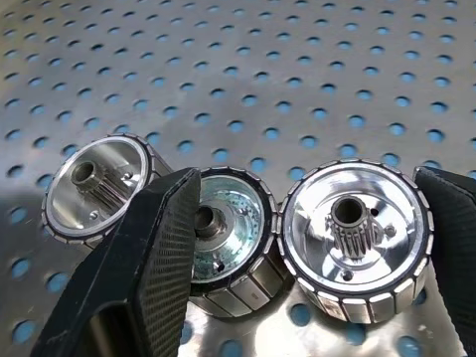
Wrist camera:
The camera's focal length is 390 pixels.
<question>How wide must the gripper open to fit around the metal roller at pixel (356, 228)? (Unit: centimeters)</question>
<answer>About 3.7 cm</answer>
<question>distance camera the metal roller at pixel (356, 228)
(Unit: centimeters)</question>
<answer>About 8.8 cm</answer>
